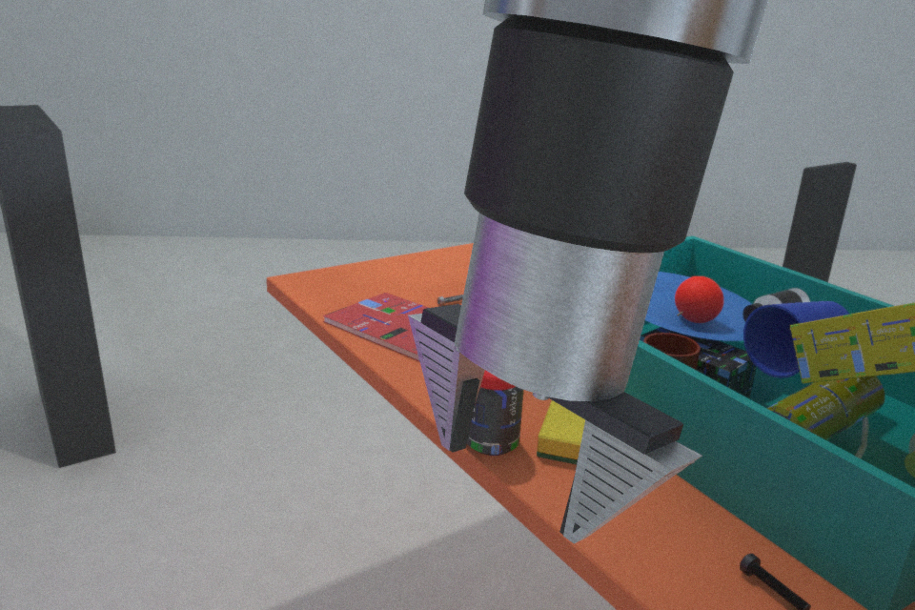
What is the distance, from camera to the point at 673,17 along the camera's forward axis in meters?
0.162

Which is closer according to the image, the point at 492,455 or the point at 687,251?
the point at 492,455

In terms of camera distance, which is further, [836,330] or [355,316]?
[355,316]

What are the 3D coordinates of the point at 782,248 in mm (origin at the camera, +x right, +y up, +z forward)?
(1946, 339, 4298)

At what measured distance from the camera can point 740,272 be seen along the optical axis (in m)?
1.135

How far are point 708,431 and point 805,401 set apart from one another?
149mm

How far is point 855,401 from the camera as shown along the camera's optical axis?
808 millimetres

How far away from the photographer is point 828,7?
379.3 cm

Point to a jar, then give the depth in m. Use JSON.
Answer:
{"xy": [496, 416], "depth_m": 0.779}

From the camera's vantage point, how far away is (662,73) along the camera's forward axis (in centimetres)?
17.0

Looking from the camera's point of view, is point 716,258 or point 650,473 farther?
point 716,258

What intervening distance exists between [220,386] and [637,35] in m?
2.524

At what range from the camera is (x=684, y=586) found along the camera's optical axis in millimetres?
629

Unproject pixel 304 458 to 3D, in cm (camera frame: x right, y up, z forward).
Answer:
(-45.3, -45.6, 212.9)

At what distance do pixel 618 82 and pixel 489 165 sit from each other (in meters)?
0.040

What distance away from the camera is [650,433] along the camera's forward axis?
0.193 meters

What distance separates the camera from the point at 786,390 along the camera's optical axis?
3.171 ft

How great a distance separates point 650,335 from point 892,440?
0.306 meters
